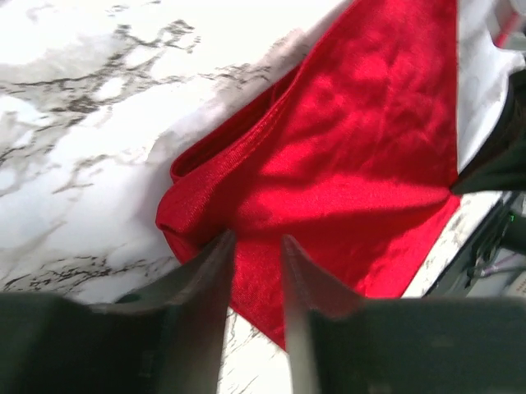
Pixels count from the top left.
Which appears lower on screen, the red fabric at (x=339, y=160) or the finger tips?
The finger tips.
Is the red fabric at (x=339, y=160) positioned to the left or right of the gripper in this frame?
Right.
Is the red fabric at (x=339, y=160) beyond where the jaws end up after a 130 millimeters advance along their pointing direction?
No.
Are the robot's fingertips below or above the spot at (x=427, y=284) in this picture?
Above.
